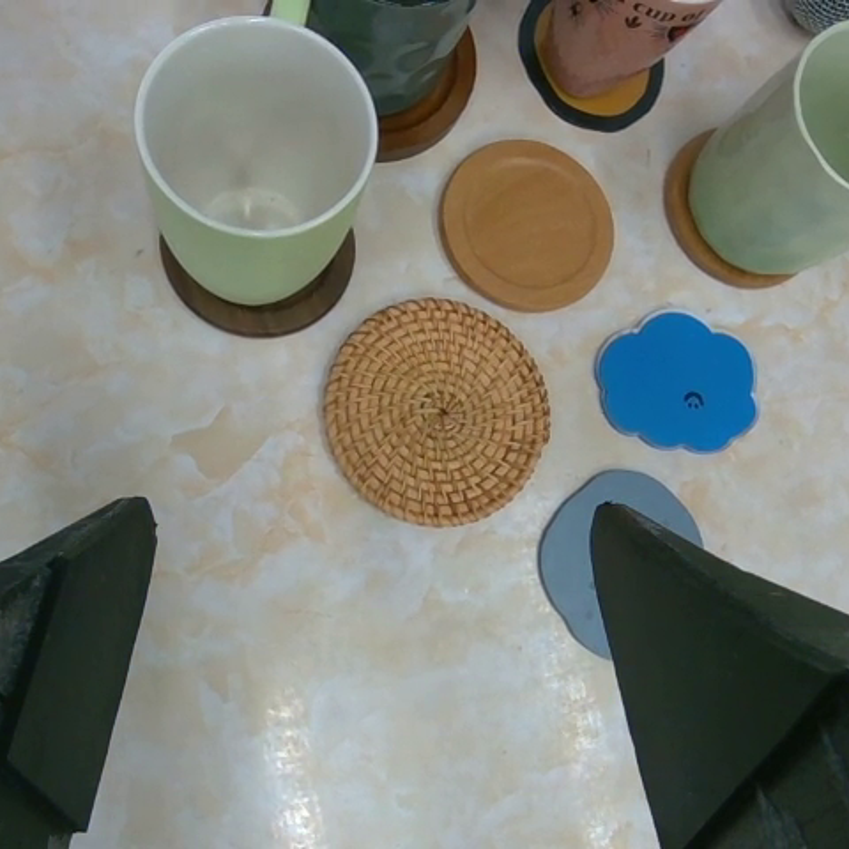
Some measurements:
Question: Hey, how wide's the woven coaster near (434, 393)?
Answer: Around 105 mm.

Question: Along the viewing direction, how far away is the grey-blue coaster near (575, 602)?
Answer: Around 356 mm.

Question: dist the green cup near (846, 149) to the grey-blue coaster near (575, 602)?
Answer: Around 257 mm.

